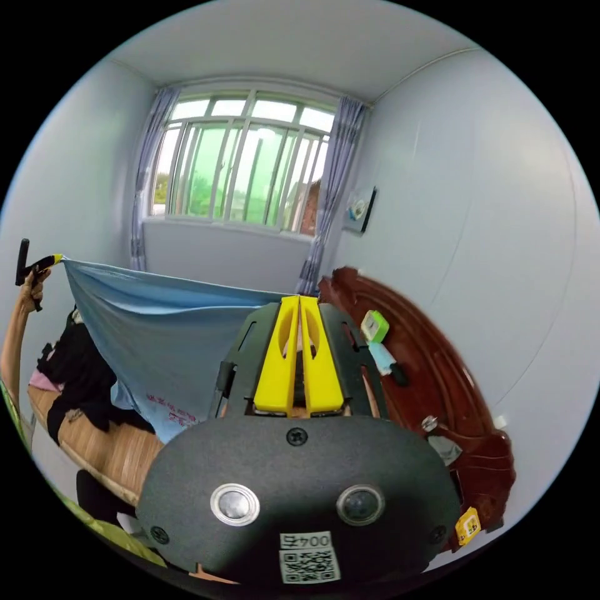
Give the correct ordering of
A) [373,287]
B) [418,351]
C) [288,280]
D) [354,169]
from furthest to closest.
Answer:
[288,280]
[354,169]
[373,287]
[418,351]

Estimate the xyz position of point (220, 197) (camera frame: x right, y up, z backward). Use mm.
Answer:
(-965, 1260, -1733)

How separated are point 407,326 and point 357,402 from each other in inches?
38.44

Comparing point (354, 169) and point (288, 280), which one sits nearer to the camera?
point (354, 169)

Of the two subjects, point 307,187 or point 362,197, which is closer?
point 362,197

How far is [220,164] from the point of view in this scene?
153.5 cm

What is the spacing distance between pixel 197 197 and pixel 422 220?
232.4cm

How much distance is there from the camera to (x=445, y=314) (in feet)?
2.083

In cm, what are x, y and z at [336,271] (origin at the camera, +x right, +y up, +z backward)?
(37.5, 33.8, -181.7)

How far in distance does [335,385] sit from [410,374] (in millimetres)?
936

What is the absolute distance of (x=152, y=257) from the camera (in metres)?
1.824

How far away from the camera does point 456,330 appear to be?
571mm

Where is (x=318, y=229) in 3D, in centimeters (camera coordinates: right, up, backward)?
(19.9, 87.0, -193.4)

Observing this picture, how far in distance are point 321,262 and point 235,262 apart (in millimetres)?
1064

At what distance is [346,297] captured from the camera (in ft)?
4.940

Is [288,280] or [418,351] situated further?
[288,280]

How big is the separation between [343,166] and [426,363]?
1.974 meters

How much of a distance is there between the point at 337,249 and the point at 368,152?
3.779ft

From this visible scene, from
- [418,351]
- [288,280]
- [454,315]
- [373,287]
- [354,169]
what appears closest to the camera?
[454,315]

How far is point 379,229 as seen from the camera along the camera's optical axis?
3.939 ft

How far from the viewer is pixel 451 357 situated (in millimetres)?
560

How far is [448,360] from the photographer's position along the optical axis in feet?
1.867

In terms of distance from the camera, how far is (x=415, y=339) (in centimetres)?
77.6
